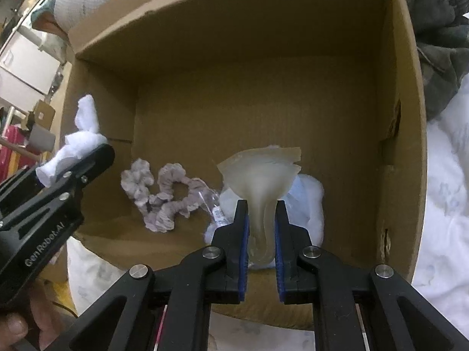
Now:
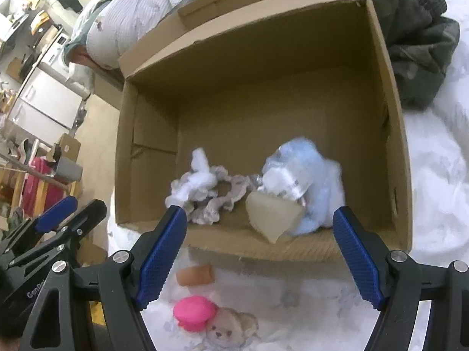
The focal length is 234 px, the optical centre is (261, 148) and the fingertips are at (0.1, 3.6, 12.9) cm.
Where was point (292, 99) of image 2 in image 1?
[272, 90]
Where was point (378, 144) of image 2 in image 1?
[373, 165]
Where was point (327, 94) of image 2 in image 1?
[317, 89]
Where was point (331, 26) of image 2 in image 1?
[333, 3]
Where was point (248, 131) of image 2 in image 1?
[214, 124]
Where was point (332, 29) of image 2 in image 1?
[335, 7]
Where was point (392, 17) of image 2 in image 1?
[410, 6]
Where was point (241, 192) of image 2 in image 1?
[198, 200]
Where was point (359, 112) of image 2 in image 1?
[355, 118]
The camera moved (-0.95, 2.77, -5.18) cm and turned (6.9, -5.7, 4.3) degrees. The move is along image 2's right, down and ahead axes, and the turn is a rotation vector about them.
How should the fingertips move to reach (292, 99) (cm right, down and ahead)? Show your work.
In image 1: (272, 90)
Lens distortion: small
Corrected for the turn = (272, 90) rotated by (-6.9, 5.7, -4.3) degrees = (292, 117)
Parallax in y = 117 - 99 = 18 px
Pixels from centre = 117 - 148 = -31 px
Depth = (focal length × move down - pixels from centre × move ahead) / parallax = (234 × 2.77 - (-31) × (-5.18)) / 18 = (648.18 - 160.58) / 18 = 487.6 / 18 = 27.1 cm
Right of the camera = (x - centre x) × depth / focal length = (292 - 261) × 27.1 / 234 = 3.6 cm
Down from the camera = (y - centre y) × depth / focal length = (99 - 148) × 27.1 / 234 = -5.7 cm
From the fingertips = (right, down, depth) - fingertips = (3.6, -5.7, 27.1) - (0.1, 3.6, 12.9) = (3.5, -9.3, 14.2) cm
Would the fingertips close on that exact spot? no
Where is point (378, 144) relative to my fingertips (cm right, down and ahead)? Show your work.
In image 1: (373, 165)
Lens distortion: noticeable, but triangulation still works here
Corrected for the turn = (373, 165) rotated by (-6.9, 5.7, -4.3) degrees = (407, 185)
Parallax in y = 185 - 144 = 41 px
Pixels from centre = 185 - 148 = 37 px
Depth = (focal length × move down - pixels from centre × move ahead) / parallax = (234 × 2.77 - 37 × (-5.18)) / 41 = (648.18 - (-191.66)) / 41 = 839.84 / 41 = 20.5 cm
Right of the camera ≈ 11.3 cm
Down from the camera ≈ -0.5 cm
From the fingertips = (right, down, depth) - fingertips = (11.3, -0.5, 20.5) - (0.1, 3.6, 12.9) = (11.2, -4.1, 7.6) cm
Would the fingertips close on that exact spot? no
